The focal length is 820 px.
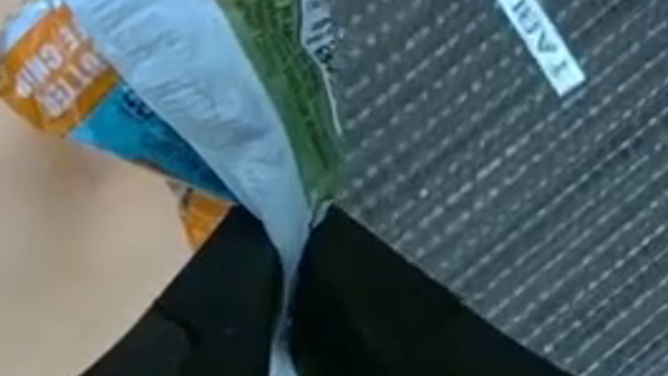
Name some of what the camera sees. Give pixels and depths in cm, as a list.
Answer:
- crumpled granola bar (175, 64): 9.5 cm

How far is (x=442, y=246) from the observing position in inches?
9.95

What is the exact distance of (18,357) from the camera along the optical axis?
21.1cm

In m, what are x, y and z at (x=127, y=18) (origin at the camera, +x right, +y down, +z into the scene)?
(-0.024, -0.020, 0.093)

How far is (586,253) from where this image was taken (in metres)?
0.273

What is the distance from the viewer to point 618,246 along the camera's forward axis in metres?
0.277

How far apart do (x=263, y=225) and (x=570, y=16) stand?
0.600 feet

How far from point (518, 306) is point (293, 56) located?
180mm

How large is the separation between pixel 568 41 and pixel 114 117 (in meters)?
0.184

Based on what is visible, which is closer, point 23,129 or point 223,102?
point 223,102

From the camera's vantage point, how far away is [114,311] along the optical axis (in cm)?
21.8

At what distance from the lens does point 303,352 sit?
8.8cm

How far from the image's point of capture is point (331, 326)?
0.079 meters

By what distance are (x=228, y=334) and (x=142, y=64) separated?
0.039 m

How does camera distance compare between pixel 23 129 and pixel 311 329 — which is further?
pixel 23 129

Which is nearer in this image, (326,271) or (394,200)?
(326,271)

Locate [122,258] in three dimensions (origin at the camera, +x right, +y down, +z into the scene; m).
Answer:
(-0.057, 0.019, 0.216)

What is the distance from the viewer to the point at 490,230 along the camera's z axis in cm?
25.8
